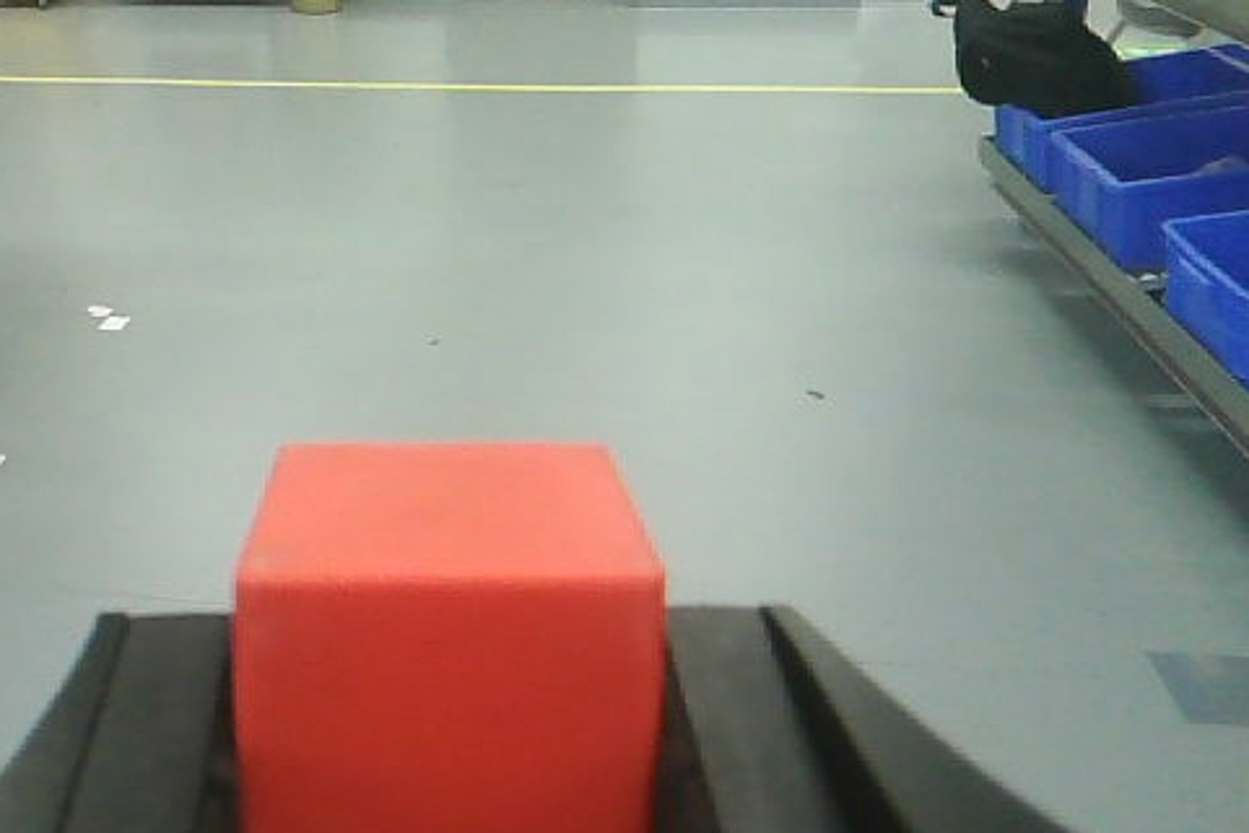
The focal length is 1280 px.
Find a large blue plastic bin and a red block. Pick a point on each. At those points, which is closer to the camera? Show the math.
Large blue plastic bin: at (1195, 144), depth ≈ 234.9 cm
Red block: at (450, 613), depth ≈ 9.5 cm
Compare the depths: 9.5 < 234.9
Closer to the camera: red block
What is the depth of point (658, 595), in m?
0.098
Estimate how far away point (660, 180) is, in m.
3.285
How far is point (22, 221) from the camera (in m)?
3.121
